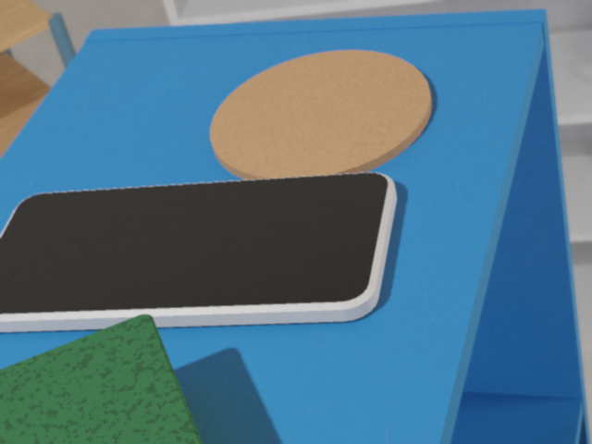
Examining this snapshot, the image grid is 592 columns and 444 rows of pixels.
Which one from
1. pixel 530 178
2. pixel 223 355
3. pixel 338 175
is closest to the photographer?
pixel 223 355

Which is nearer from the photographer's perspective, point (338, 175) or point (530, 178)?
point (338, 175)

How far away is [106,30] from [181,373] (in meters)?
0.244

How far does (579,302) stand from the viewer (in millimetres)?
2265

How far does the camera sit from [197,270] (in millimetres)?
428

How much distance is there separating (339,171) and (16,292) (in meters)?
0.123

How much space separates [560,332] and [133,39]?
0.254 metres

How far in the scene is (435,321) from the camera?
15.62 inches

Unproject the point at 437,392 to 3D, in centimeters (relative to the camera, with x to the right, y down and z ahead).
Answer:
(4.2, 5.0, 37.3)

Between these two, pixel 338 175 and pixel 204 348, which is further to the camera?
pixel 338 175

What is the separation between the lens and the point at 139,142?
515 millimetres

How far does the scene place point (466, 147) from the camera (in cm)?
46.5

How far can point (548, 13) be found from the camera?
2.101 m

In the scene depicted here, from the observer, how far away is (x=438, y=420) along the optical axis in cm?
36.4

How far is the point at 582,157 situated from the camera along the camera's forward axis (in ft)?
7.238

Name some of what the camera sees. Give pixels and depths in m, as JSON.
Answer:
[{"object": "phone", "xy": [198, 253], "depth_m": 0.436}]

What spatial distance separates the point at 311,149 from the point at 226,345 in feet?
0.331

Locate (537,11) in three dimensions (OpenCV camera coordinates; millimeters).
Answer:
(101, -88, 528)
